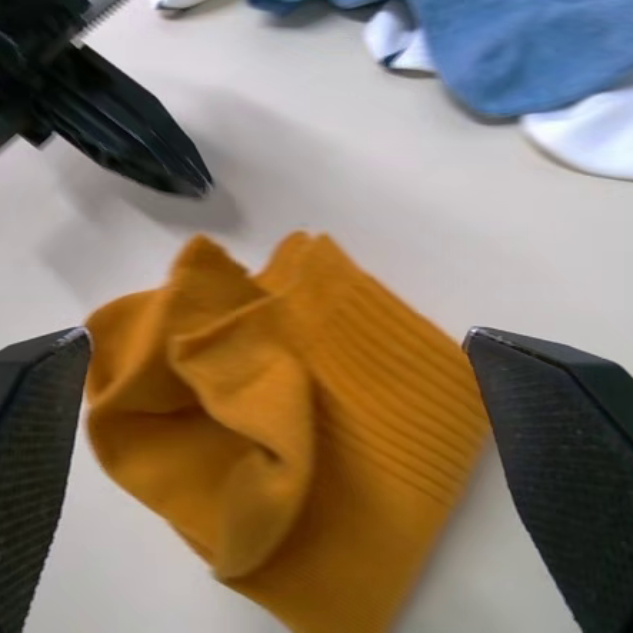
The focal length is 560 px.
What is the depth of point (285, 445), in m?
0.128
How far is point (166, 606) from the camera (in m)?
0.151
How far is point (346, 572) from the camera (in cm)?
13.2
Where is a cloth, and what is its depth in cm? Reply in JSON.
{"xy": [282, 410], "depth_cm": 13.1}
